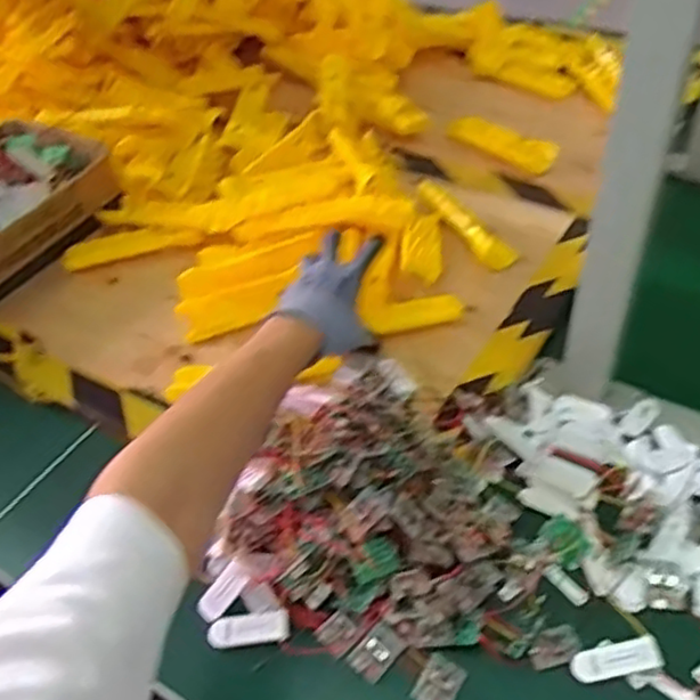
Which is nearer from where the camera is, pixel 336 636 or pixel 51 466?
pixel 336 636

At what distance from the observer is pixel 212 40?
1.138 meters

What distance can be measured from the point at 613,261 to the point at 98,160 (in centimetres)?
62.0

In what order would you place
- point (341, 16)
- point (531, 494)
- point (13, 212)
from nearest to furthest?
point (531, 494), point (13, 212), point (341, 16)

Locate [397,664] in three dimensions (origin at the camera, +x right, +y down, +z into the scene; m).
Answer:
(0.034, 0.228, 0.536)

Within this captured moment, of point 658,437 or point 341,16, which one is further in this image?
point 341,16

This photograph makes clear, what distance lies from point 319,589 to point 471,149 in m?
0.661

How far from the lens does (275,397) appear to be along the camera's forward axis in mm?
543

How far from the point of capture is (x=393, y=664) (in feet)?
1.753

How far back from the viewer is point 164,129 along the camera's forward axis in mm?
980

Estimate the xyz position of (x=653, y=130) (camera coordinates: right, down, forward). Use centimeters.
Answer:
(20.2, -14.6, 49.0)

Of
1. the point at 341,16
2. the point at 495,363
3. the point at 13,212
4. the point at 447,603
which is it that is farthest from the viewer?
the point at 341,16

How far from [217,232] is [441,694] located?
535mm

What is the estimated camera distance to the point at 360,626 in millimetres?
544

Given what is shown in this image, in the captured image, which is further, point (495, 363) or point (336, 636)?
point (495, 363)

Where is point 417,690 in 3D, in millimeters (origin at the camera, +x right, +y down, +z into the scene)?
(47, 237, 513)

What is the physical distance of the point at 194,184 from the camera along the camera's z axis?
93.3cm

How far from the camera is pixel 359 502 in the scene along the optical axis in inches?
21.76

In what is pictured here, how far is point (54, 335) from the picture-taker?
77.7 cm

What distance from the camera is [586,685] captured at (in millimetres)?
514

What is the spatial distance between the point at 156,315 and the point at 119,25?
20.95 inches

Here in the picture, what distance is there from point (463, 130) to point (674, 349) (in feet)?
1.518
